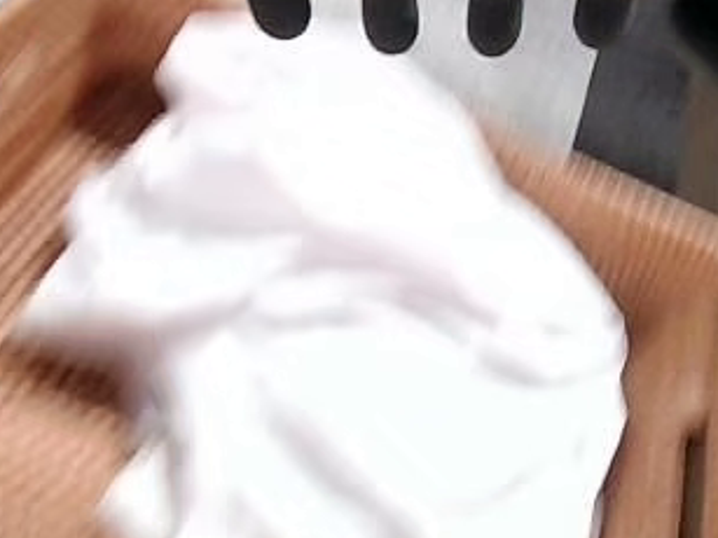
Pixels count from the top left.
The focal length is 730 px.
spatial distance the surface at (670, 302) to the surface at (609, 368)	8 centimetres.
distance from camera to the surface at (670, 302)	46 centimetres.
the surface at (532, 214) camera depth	44 centimetres.
